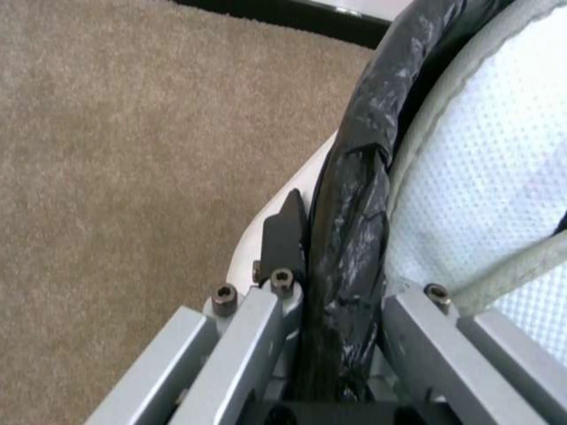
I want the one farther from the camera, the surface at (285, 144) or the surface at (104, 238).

surface at (285, 144)

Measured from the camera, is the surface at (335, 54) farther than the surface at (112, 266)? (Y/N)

Y

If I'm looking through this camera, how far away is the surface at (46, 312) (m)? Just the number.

0.343

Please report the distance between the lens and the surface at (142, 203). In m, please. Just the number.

0.408

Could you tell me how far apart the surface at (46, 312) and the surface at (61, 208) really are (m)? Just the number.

0.102

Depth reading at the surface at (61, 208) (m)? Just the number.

0.379

